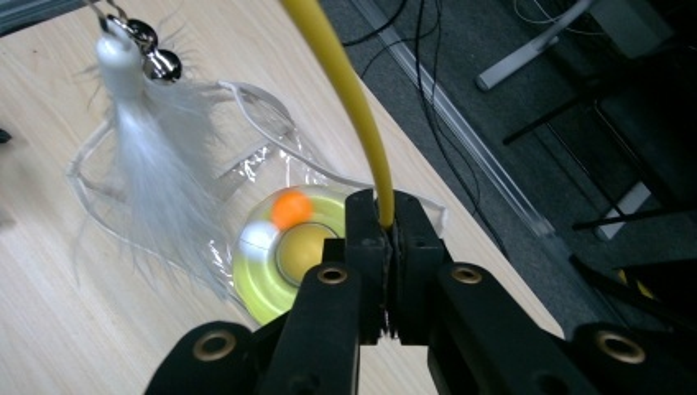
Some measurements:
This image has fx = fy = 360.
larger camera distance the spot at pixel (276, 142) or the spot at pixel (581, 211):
The spot at pixel (581, 211).
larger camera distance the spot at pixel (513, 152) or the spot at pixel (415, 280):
The spot at pixel (513, 152).
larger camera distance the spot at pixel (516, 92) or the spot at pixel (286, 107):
The spot at pixel (516, 92).
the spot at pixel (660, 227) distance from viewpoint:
1.46 m.
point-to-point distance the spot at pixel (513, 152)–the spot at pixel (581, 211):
0.35 m.
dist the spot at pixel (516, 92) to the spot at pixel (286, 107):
1.25 m.
